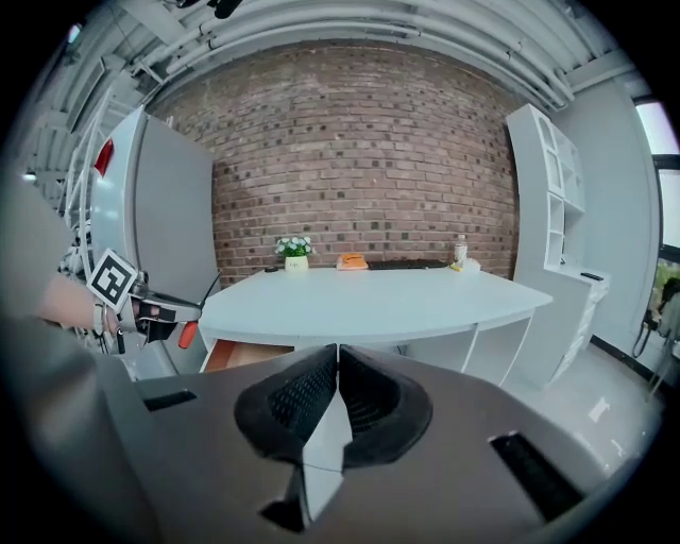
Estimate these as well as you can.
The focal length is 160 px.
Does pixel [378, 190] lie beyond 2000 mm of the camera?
Nope.
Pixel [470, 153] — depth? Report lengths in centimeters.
It's 75.8 cm away.
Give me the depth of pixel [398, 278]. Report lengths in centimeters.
Depth: 64.5 cm.
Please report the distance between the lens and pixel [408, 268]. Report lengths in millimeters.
The camera is 798 mm from pixel [408, 268].
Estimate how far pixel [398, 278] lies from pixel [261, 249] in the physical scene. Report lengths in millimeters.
Looks like 764 mm.
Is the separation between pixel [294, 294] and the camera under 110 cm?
Yep.
